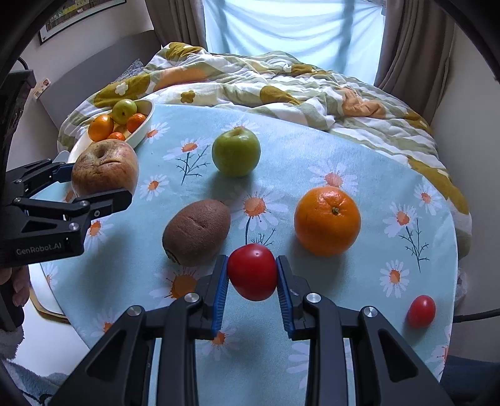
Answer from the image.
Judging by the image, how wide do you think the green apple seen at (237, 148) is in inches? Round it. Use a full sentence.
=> The width across the green apple seen at (237, 148) works out to 2 inches.
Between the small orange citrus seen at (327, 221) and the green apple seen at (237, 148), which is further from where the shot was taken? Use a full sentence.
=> For the green apple seen at (237, 148) versus the small orange citrus seen at (327, 221), the deeper object is the green apple.
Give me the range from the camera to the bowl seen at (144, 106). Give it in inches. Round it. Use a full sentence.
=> By my estimate, the bowl seen at (144, 106) is 11 inches from the camera.
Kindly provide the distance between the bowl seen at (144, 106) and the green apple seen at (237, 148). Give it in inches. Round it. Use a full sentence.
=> A string stretched from the bowl seen at (144, 106) to the green apple seen at (237, 148) would measure 11 inches.
